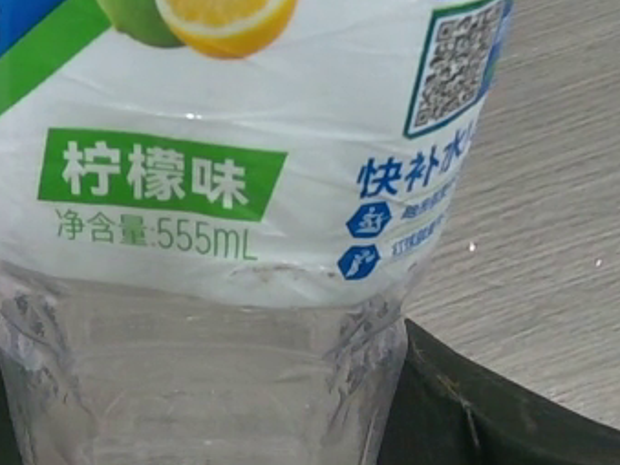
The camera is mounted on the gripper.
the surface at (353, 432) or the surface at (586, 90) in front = the surface at (353, 432)
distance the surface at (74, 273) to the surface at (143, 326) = 1.1 cm
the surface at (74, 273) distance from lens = 8.2 cm
